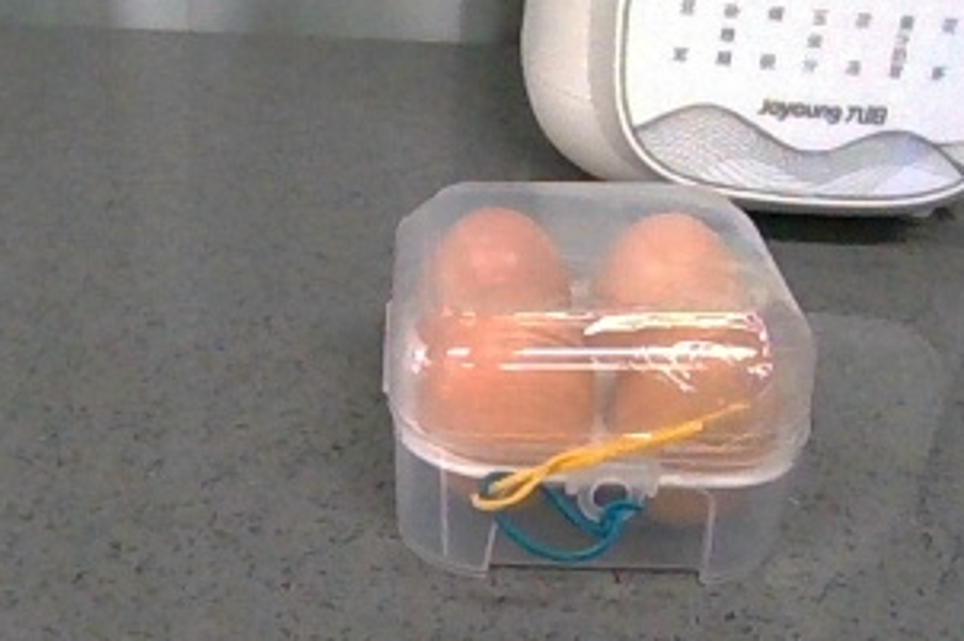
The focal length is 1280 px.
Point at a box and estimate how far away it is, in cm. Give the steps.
Position in the image: (601, 358)
Endpoints: (384, 374), (808, 385)
Size in the image = sqrt((808 - 384)^2 + (385 - 374)^2) = 424 px
True size ≈ 9.8 cm
Depth = focal length * true size / size in the image = 1280 * 9.8 / 424 = 29.6 cm
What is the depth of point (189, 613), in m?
0.293
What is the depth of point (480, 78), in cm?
66.9
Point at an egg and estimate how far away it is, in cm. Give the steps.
Position in the image: (496, 263)
Endpoints: (432, 261), (563, 261)
Size in the image = 563 - 432 = 131 px
True size ≈ 3.4 cm
Depth = focal length * true size / size in the image = 1280 * 3.4 / 131 = 33.2 cm
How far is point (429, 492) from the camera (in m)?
0.303
